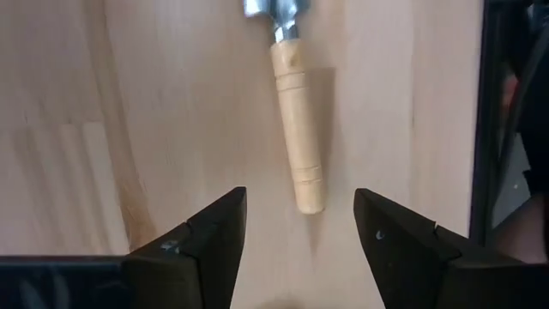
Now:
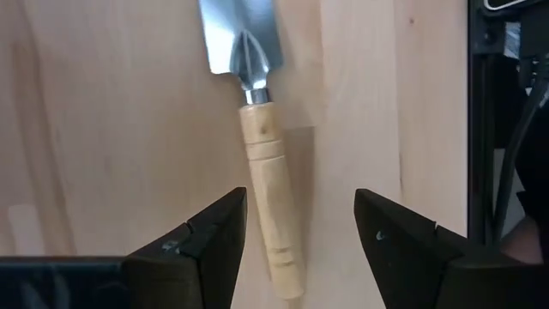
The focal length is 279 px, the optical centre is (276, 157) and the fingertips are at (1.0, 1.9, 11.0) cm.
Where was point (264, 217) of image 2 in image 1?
[290, 141]
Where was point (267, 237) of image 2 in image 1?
[292, 158]
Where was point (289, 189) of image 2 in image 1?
[312, 117]
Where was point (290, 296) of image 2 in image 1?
[310, 211]
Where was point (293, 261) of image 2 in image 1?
[315, 179]
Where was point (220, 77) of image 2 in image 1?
[254, 20]
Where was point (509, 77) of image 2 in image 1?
[523, 26]
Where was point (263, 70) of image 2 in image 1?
[292, 10]
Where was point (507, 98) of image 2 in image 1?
[519, 42]
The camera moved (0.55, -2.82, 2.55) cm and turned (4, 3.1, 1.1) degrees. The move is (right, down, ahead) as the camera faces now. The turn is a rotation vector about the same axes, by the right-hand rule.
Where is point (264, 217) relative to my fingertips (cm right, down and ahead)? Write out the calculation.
Same point in image 1: (290, 141)
Lens distortion: small
Without the rotation = (290, 141) rotated by (-4, -3.1, -1.1) degrees = (275, 160)
Parallax in y = 160 - 217 = -57 px
Pixels from centre = 160 - 157 = 3 px
Depth = (focal length · move down - pixels from centre · move ahead) / parallax = (279 · (-2.82) - 3 · 2.55) / (-57) = (-786.78 - 7.65) / (-57) = -794.43 / (-57) = 13.9 cm
Right of the camera = (x - centre x) · depth / focal length = (264 - 276) · 13.9 / 279 = -0.6 cm
Down from the camera = (y - centre y) · depth / focal length = (217 - 157) · 13.9 / 279 = 3.0 cm
From the fingertips = (right, down, depth) - fingertips = (-0.6, 3.0, 13.9) - (1.0, 1.9, 11.0) = (-1.6, 1.1, 2.9) cm
Is that point where the fingertips would close? no
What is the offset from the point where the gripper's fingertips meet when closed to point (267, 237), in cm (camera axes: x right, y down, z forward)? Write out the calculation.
Same point in image 1: (292, 158)
Lens distortion: small
Without the rotation = (292, 158) rotated by (-4, -3.1, -1.1) degrees = (277, 177)
Parallax in y = 177 - 237 = -60 px
Pixels from centre = 177 - 157 = 20 px
Depth = (focal length · move down - pixels from centre · move ahead) / parallax = (279 · (-2.82) - 20 · 2.55) / (-60) = (-786.78 - 51) / (-60) = -837.78 / (-60) = 14.0 cm
Right of the camera = (x - centre x) · depth / focal length = (267 - 276) · 14.0 / 279 = -0.5 cm
Down from the camera = (y - centre y) · depth / focal length = (237 - 157) · 14.0 / 279 = 4.0 cm
From the fingertips = (right, down, depth) - fingertips = (-0.5, 4.0, 14.0) - (1.0, 1.9, 11.0) = (-1.5, 2.1, 3.0) cm
Is that point where the fingertips would close? no
